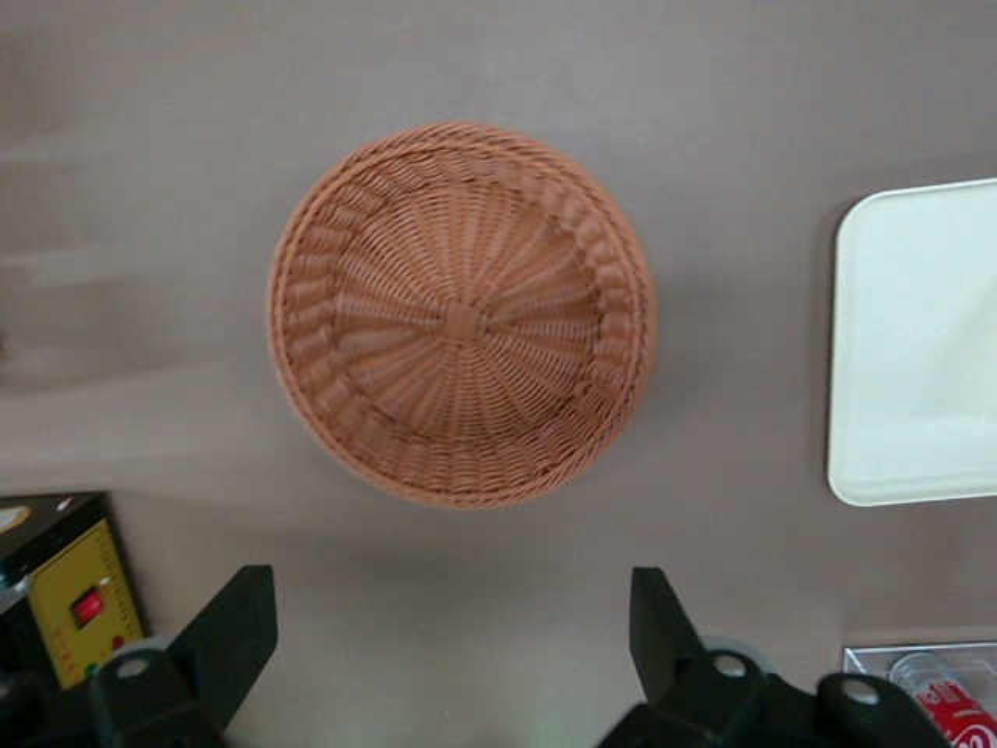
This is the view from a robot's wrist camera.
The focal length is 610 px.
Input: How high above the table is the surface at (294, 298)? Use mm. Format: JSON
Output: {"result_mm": 46}
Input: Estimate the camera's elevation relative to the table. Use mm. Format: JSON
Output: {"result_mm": 496}
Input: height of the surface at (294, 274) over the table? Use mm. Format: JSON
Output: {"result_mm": 49}
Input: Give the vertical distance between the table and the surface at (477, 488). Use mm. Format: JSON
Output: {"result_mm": 50}
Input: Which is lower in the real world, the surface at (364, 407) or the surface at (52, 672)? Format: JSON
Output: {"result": "surface at (364, 407)"}
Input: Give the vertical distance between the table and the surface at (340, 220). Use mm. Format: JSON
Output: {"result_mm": 34}
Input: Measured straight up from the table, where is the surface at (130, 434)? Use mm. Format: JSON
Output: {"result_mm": 0}
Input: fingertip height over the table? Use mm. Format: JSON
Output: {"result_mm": 357}
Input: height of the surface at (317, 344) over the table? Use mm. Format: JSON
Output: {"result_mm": 28}
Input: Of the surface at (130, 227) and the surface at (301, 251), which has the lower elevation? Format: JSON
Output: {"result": "surface at (130, 227)"}
